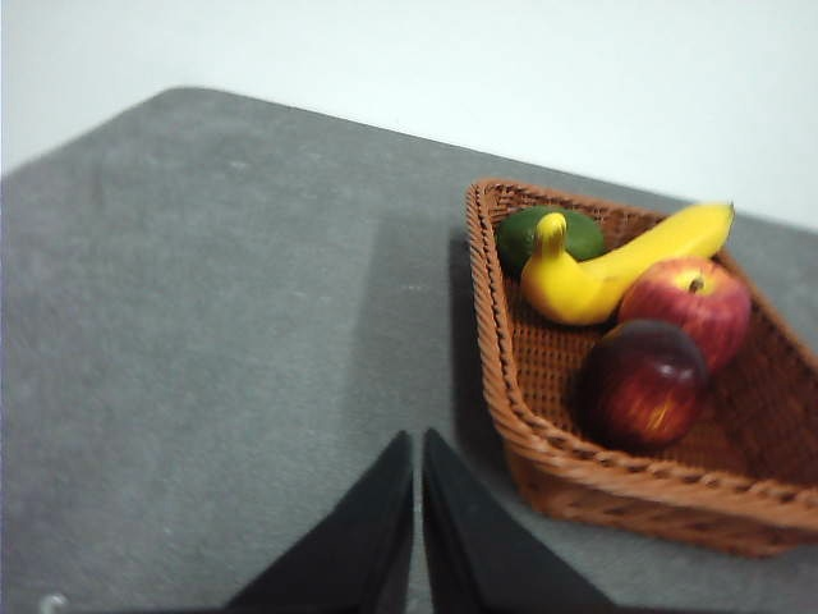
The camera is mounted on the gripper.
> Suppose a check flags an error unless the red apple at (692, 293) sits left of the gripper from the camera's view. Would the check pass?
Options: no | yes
no
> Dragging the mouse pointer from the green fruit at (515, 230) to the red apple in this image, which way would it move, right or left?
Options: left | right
right
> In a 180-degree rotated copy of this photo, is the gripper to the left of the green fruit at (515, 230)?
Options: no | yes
no
